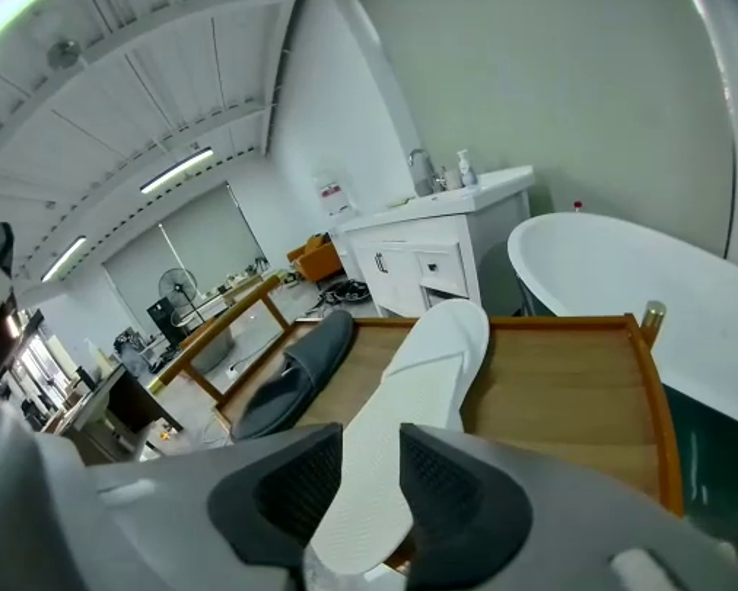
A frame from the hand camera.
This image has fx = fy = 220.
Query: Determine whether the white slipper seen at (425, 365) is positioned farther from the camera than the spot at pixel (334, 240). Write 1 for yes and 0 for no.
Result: 0
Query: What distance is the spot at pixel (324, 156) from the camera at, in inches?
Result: I'd estimate 90.1 in.
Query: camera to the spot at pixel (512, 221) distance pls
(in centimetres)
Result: About 79.3 cm.
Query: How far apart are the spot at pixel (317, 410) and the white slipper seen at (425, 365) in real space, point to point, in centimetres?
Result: I'd say 17.5 cm.
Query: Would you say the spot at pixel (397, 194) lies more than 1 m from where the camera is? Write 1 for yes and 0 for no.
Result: 1
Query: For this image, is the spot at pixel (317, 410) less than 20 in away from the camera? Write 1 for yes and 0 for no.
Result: 1
